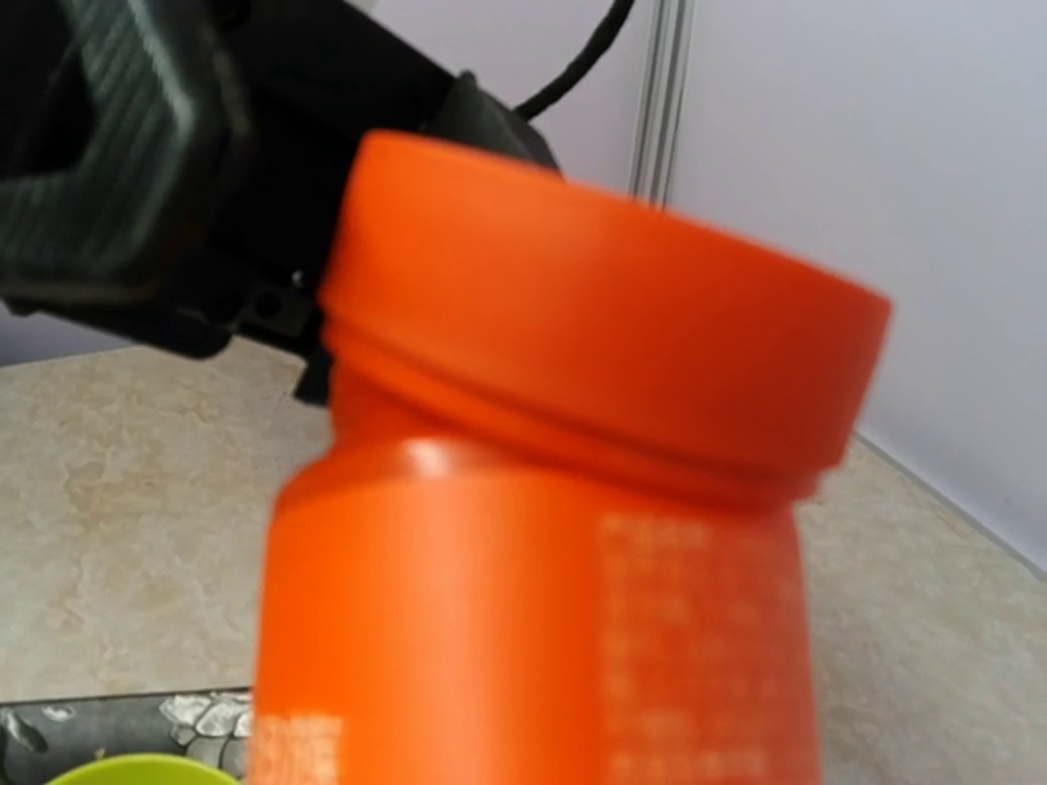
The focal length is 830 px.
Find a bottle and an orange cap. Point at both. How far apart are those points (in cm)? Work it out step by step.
Bottle: at (535, 576), depth ≈ 5.4 cm
Orange cap: at (568, 319), depth ≈ 6.0 cm
Offset in the image plane ≈ 1.8 cm
Depth offset = 6.0 - 5.4 = 0.6 cm
Straight-line distance = sqrt(offset in the image plane^2 + depth offset^2) = sqrt(1.8^2 + 0.6^2) = 1.9 cm
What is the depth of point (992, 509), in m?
0.59
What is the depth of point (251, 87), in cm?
12.8
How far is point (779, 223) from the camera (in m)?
0.76
